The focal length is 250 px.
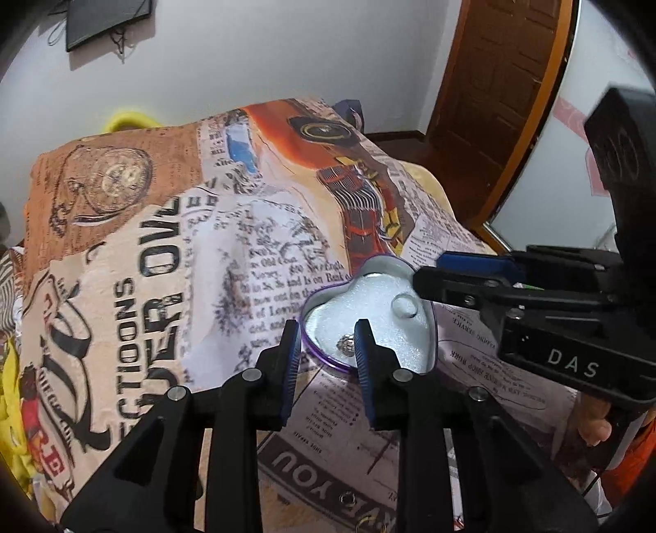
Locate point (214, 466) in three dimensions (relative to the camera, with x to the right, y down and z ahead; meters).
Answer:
(-0.028, 0.049, 0.041)

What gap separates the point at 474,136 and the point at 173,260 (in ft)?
6.381

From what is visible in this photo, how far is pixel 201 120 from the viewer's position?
1.755 feet

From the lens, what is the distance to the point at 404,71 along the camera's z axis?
130.7 cm

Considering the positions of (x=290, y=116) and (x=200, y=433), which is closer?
(x=200, y=433)

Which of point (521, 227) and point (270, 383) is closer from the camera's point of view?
point (270, 383)

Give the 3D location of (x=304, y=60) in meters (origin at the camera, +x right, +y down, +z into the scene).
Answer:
(-0.126, -1.045, 0.975)

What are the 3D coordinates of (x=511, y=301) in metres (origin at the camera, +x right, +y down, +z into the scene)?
(0.068, 0.014, 0.075)

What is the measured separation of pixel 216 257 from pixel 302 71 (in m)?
1.306

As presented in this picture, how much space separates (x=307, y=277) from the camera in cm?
20.8

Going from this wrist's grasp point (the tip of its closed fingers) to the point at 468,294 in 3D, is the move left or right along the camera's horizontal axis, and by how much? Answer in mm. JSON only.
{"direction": "right", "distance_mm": 62}

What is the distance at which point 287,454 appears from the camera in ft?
0.424

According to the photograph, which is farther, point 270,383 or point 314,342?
point 314,342

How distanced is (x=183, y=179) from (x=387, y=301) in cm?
34.1

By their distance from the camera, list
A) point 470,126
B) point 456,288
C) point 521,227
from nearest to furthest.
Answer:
point 456,288, point 521,227, point 470,126

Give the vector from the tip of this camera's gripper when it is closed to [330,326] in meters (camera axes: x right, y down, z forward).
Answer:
(0.001, 0.008, 0.039)

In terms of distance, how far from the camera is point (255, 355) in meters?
0.169

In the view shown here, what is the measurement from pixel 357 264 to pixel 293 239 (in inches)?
2.49

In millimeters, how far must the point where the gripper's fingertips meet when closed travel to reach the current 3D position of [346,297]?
58

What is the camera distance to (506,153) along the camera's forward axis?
4.145ft

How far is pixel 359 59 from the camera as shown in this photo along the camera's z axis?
43.42 inches

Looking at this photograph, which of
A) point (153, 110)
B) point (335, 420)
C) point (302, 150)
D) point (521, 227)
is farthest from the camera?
point (521, 227)

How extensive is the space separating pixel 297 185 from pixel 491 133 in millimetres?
1723

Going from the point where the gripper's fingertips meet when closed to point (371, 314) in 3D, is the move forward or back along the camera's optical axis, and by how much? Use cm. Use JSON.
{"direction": "forward", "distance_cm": 4.9}

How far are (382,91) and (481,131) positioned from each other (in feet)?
2.453

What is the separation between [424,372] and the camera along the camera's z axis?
0.144 m

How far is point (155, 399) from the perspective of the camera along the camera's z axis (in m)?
0.115
